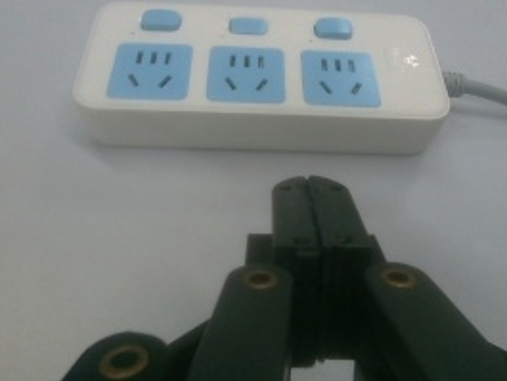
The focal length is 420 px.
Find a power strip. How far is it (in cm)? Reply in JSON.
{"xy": [261, 79], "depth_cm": 18.6}
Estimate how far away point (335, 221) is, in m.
0.088
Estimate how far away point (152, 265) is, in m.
0.171
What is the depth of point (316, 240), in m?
0.082
